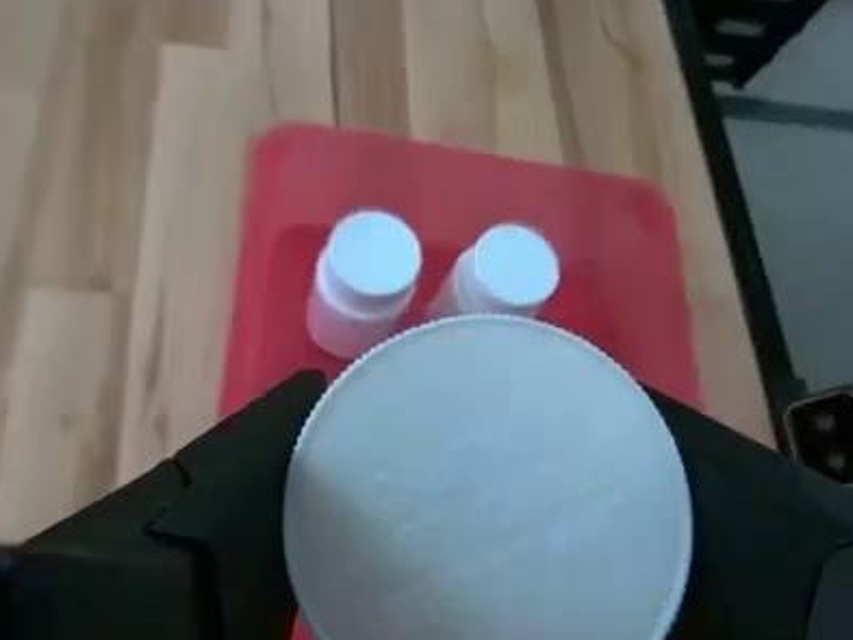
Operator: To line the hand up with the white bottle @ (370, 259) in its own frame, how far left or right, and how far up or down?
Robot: Left 26 millimeters, down 25 millimeters.
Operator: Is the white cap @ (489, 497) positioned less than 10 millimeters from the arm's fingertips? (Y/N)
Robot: N.
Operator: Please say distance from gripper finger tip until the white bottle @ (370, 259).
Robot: Approx. 164 millimeters.
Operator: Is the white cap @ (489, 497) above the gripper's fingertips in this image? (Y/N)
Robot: N.
